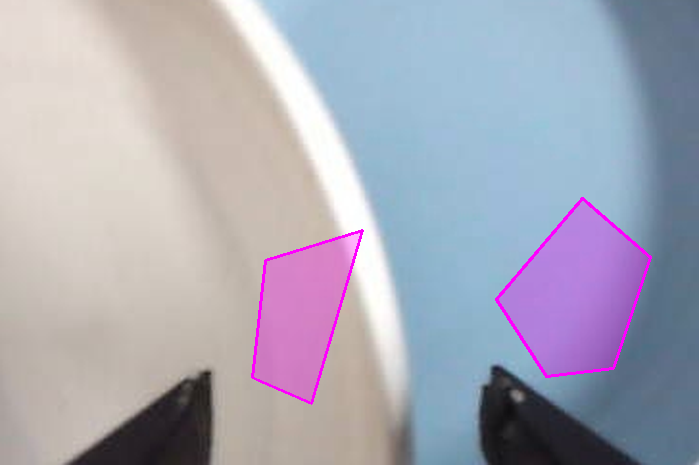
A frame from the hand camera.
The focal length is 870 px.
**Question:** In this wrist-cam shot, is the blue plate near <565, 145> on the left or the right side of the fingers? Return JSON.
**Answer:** {"result": "right"}

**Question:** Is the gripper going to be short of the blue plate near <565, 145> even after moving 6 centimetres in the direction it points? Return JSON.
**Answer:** {"result": true}

